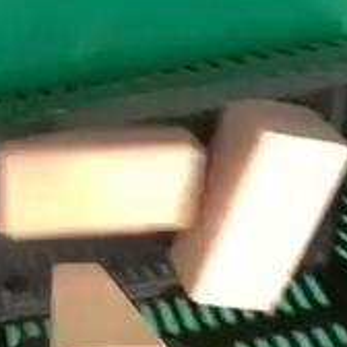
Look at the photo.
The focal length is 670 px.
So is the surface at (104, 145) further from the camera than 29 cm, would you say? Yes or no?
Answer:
No.
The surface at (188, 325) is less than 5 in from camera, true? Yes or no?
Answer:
No.
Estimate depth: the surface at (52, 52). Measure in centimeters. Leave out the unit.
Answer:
19.3
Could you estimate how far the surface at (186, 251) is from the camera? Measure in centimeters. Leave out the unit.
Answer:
22.5
